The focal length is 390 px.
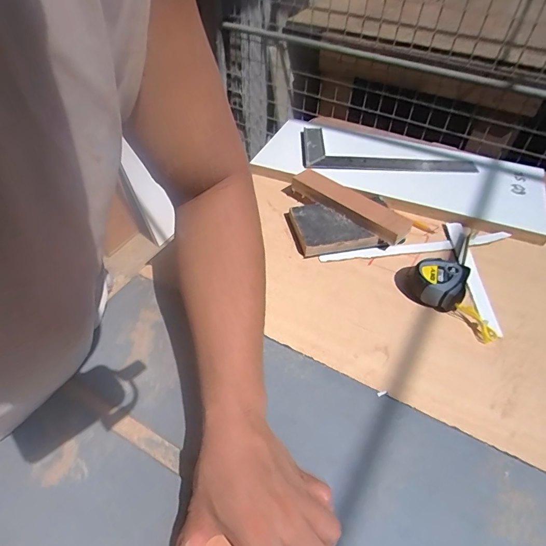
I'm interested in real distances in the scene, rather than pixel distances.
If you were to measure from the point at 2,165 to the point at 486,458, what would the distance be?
45.1 centimetres

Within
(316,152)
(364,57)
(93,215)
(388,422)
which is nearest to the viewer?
(93,215)

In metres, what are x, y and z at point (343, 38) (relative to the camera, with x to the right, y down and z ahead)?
(0.229, -0.758, 1.263)

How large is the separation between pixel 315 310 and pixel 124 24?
1.198 feet

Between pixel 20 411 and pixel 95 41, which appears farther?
pixel 20 411

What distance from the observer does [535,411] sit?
40.9 centimetres

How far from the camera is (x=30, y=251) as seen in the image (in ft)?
0.776

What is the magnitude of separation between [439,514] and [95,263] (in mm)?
358

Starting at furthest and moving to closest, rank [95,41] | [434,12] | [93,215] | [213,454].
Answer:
[434,12], [213,454], [93,215], [95,41]

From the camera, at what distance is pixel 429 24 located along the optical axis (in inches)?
44.15

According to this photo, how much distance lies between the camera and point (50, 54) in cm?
19.7

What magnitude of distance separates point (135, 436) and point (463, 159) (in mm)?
716

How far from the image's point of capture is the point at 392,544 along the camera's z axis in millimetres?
327

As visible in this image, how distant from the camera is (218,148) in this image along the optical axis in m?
0.328

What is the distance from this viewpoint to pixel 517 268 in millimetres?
564

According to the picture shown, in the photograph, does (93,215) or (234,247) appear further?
(234,247)

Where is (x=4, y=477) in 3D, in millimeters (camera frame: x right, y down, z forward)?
(-247, 188, 359)

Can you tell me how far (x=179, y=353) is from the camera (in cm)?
44.9

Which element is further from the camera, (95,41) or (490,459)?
(490,459)

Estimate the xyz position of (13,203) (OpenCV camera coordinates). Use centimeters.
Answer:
(-14.2, -3.8, 21.4)

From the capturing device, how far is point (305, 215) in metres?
0.606

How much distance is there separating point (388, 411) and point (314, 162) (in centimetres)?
47.3

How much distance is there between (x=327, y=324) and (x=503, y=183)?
45.9 centimetres
